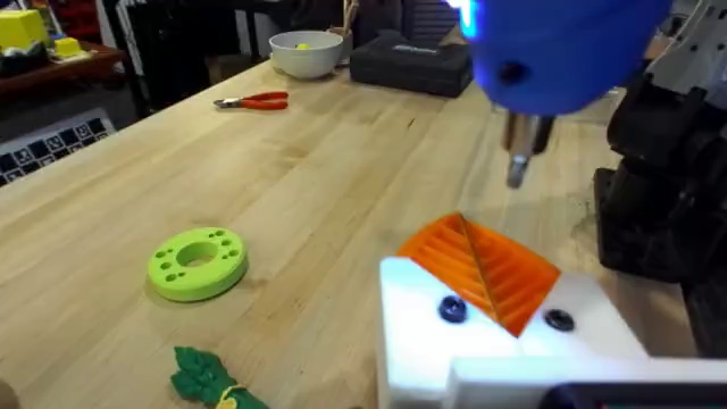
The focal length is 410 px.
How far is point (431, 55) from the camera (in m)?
0.807
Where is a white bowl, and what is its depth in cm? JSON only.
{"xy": [309, 63], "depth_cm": 82.1}
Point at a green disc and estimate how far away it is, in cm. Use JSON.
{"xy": [198, 263], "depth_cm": 40.9}
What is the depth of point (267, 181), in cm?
54.3
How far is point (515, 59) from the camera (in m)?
0.083
